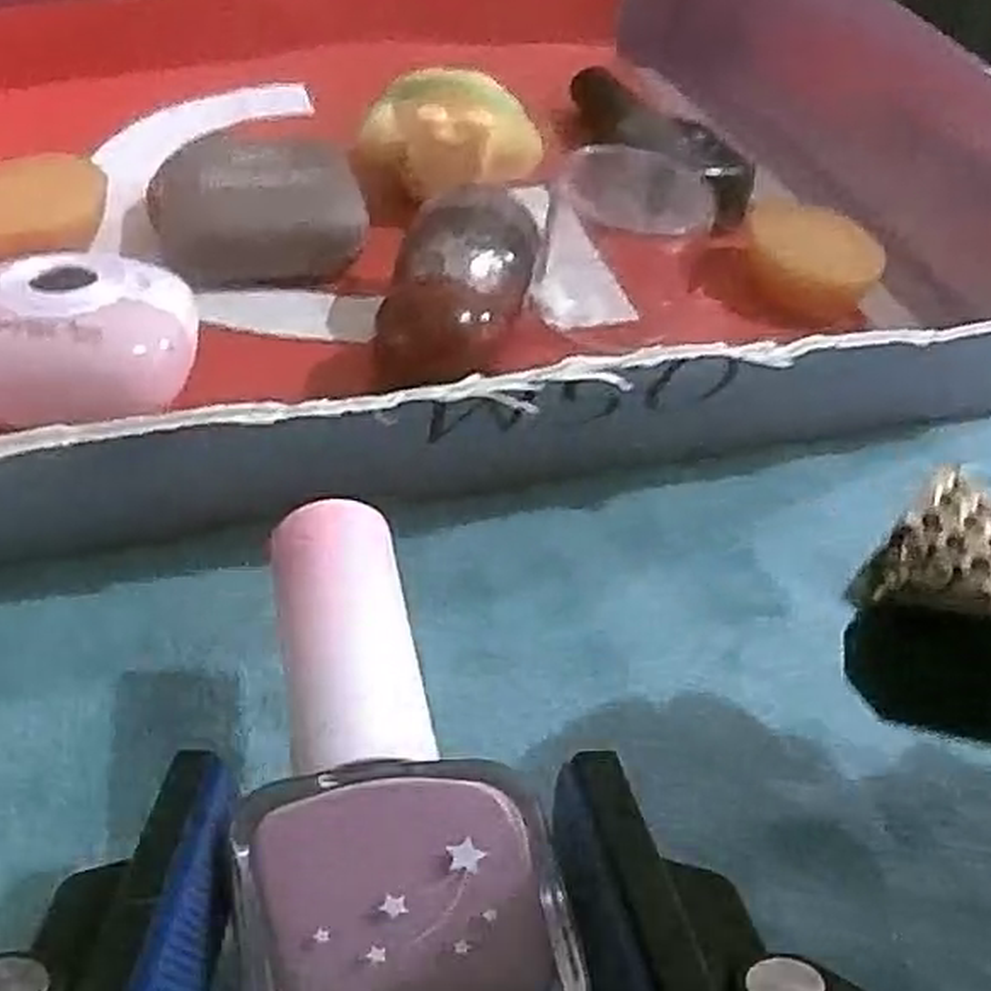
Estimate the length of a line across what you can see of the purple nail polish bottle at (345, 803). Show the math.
Physical size ≈ 3.2 cm
Opposite edges: (234, 817), (523, 781)
Size in the image = √((523 − 234)² + (817 − 781)²) = 291 px
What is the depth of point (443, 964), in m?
0.098
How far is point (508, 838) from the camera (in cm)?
10.8
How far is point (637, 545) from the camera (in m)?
0.197
